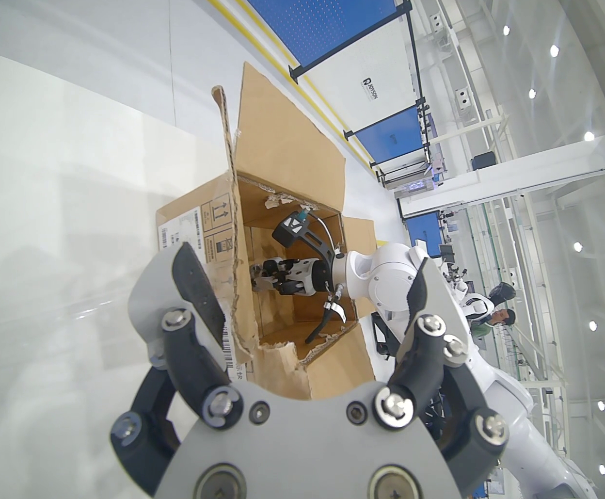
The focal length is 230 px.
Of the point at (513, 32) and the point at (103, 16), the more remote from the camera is the point at (513, 32).
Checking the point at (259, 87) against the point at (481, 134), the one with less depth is the point at (259, 87).
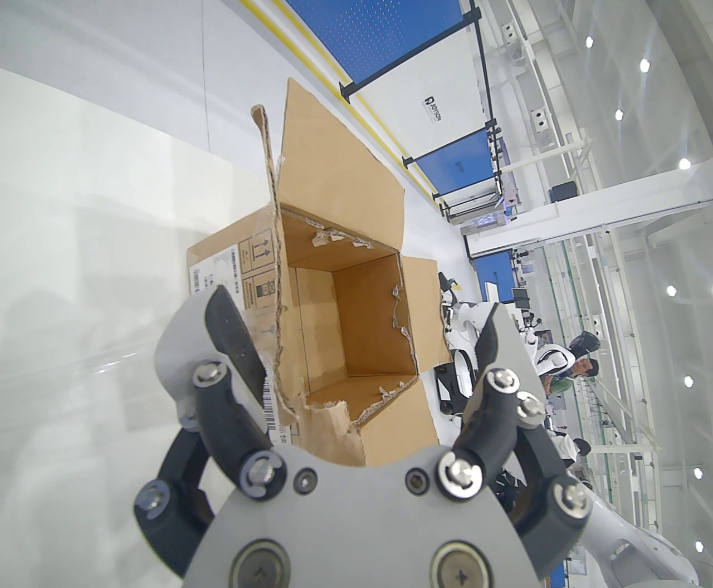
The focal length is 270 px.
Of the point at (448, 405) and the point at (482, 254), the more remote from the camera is the point at (482, 254).
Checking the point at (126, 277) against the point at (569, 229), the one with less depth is the point at (126, 277).
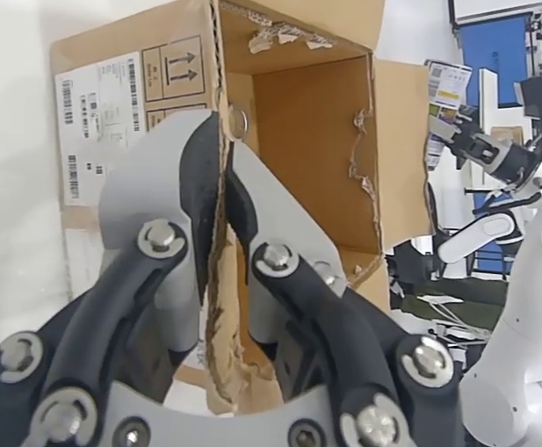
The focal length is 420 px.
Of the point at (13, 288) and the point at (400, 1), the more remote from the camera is the point at (400, 1).
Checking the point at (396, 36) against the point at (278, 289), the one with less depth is the point at (278, 289).
